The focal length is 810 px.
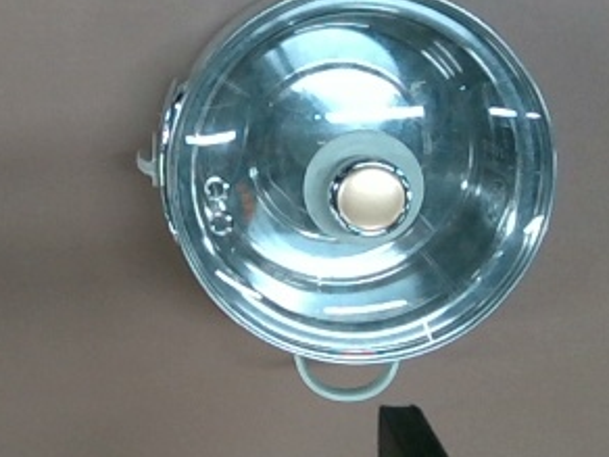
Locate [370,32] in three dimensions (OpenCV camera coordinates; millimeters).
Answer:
(45, -136, 556)

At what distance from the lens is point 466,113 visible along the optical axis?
1.841 ft

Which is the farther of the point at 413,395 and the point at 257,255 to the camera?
the point at 413,395

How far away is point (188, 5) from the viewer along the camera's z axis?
606mm

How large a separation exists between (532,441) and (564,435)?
0.026m

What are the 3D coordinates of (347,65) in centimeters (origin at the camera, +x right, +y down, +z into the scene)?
(3.1, -12.0, 59.0)

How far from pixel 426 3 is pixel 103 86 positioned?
264 mm

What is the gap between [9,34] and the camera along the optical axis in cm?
60.0

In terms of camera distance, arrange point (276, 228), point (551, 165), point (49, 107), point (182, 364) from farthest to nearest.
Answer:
point (182, 364)
point (49, 107)
point (276, 228)
point (551, 165)

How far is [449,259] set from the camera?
22.79 inches

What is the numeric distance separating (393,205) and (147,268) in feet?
0.853

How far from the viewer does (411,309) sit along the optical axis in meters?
0.574

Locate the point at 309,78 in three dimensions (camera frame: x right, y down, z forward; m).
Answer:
(0.003, -0.111, 0.592)

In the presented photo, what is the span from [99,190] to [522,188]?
31.8cm

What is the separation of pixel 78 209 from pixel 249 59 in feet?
0.674

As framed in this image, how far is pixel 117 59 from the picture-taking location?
2.009 ft

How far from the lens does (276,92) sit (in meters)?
0.581

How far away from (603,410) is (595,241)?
5.62 inches

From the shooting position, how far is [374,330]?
0.563 metres

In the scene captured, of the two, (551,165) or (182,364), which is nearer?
(551,165)

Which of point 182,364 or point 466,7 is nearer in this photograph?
point 466,7

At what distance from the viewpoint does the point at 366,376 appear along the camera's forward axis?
0.692 m

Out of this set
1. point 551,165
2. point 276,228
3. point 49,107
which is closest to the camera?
point 551,165
